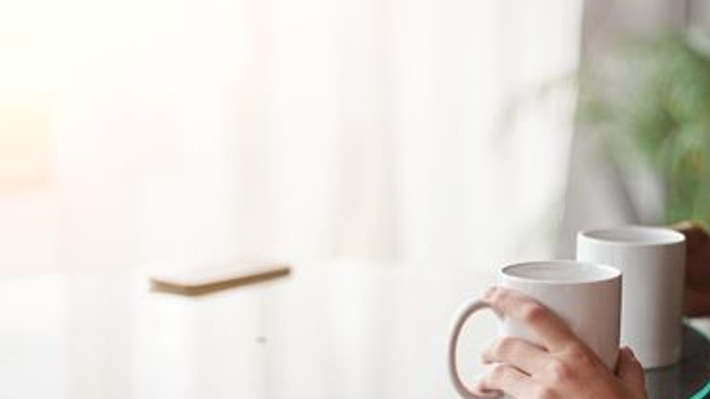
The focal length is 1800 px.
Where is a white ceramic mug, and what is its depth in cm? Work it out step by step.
Pixel: (563, 298)
Opposite edges: (447, 346), (619, 287)
Apparent size = √((619 − 447)² + (346 − 287)²) = 182 px
Physical size ≈ 12.0 cm
Distance from the camera = focal length × physical size / apparent size = 1800 × 12.0 / 182 = 118.7 cm
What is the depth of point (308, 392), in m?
1.345
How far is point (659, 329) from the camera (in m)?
1.336
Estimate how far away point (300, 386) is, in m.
1.359
